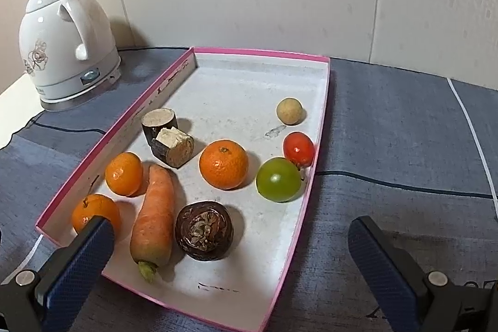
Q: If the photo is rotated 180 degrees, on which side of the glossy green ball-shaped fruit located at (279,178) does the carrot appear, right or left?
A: Right.
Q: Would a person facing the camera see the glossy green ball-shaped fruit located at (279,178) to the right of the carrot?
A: No.
